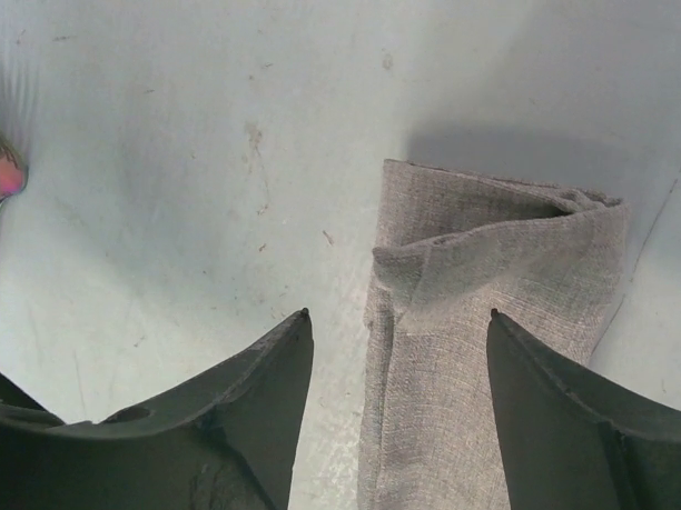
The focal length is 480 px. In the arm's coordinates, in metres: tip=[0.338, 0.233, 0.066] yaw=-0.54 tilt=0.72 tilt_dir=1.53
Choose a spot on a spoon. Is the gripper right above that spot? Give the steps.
Spoon: at (11, 169)
Going straight down, the gripper lands at: (423, 298)
Gap right in the picture ≈ -0.269 m
Gap up in the picture ≈ 0.035 m
Picture right, in the arm's axes = (cos(yaw), sin(yaw)) = (cos(-0.54), sin(-0.54)) = (0.858, -0.514)
Picture up, in the arm's axes = (-sin(yaw), cos(yaw)) = (0.514, 0.858)
Move = gap right × picture right + gap up × picture up = -0.269 × (0.858, -0.514) + 0.035 × (0.514, 0.858) = (-0.213, 0.168) m
Target = tip + move = (0.338, 0.233) + (-0.213, 0.168) = (0.125, 0.401) m
Distance to move = √((-0.213)² + 0.168²) = 0.271 m
Lined up (within 0.02 m)? 0.271 ≥ 0.02, so no
